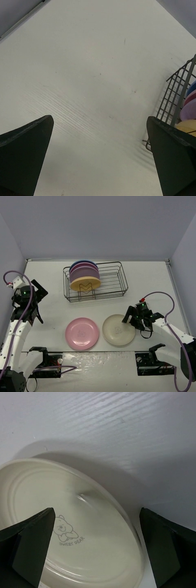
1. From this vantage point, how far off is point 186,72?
43.9 centimeters
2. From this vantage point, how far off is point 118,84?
37.7 centimeters
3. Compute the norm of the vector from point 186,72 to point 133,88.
18.0 centimeters
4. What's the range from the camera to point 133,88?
38.6 centimeters
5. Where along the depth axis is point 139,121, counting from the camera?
37.3 centimeters
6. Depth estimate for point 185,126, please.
30.1 centimeters
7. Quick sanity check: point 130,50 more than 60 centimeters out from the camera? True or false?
false
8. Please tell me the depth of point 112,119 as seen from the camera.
35.5 centimeters
